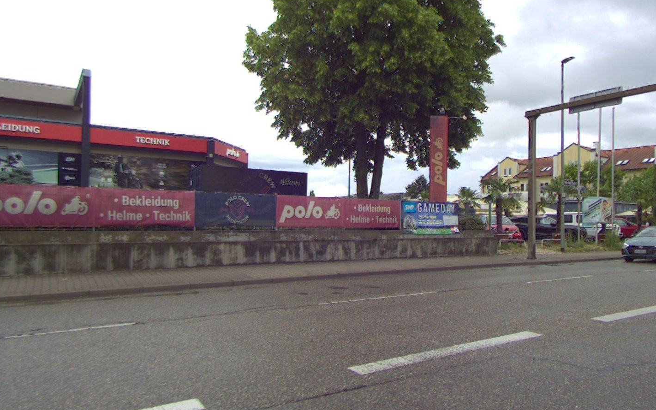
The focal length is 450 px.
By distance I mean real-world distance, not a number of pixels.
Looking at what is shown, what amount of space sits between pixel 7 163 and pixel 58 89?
967 cm

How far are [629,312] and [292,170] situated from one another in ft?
64.5

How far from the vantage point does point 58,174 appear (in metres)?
25.0

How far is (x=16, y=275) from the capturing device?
998cm

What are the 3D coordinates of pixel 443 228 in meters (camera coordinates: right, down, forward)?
(4.47, 0.88, 17.68)

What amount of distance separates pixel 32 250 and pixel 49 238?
1.34 ft

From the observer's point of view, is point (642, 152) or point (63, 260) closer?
point (63, 260)

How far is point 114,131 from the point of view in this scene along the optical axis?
26.2m

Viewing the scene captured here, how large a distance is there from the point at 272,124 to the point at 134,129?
9.94m

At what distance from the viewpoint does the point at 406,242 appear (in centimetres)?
1649

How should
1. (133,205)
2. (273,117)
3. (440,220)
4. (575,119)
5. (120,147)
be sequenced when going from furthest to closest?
(120,147) > (575,119) > (273,117) > (440,220) > (133,205)

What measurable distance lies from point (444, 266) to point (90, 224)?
33.0 ft

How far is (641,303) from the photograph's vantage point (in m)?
7.73

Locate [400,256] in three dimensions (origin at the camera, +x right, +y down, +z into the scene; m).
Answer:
(2.49, 1.73, 15.75)

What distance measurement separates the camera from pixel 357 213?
15.6 metres

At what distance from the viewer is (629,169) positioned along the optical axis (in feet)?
236

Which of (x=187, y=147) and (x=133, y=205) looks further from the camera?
(x=187, y=147)

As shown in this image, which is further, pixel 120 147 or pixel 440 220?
pixel 120 147

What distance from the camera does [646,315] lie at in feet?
22.5

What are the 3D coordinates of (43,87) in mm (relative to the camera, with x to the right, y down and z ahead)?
(-19575, -7751, 30944)

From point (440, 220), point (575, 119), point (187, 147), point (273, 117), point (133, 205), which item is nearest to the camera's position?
point (133, 205)

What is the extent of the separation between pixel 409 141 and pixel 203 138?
1303 cm

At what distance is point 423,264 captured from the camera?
13.9 meters
